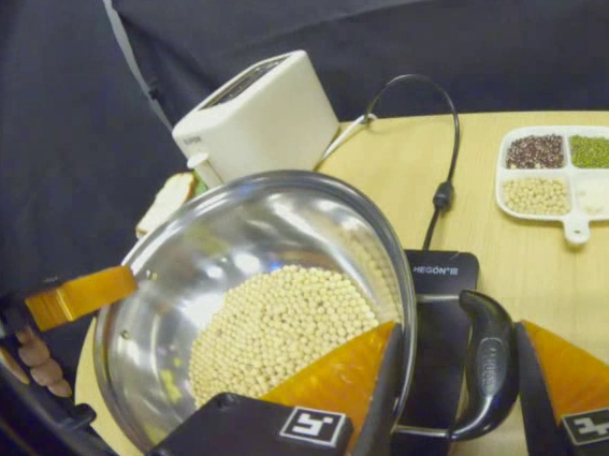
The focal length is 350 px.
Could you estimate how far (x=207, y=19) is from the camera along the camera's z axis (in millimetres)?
592

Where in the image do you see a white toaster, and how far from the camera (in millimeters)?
[256,115], 363 millimeters

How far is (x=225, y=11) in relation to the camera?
0.56 m

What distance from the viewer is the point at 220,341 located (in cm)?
25.6

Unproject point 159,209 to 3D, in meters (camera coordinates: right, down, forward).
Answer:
(-0.235, -0.024, 0.512)

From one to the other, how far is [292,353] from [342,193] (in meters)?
0.12

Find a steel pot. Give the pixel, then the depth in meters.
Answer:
(236, 240), 0.292 meters

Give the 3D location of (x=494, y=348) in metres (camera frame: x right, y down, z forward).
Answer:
(0.064, 0.052, 0.105)

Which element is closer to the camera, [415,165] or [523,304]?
[523,304]

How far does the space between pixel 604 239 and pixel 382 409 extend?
270 mm

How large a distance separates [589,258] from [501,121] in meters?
0.26

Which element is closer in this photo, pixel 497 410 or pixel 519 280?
pixel 497 410

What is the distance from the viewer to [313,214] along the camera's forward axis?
9.79 inches

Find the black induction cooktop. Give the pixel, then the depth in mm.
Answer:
(438,273), 224 mm

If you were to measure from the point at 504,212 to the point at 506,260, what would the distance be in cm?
6.3

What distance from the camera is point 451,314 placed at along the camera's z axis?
0.19m

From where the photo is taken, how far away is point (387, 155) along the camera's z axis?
44.0cm

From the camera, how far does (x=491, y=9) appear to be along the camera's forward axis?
0.36 metres

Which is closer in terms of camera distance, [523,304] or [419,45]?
[523,304]

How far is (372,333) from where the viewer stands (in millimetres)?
141
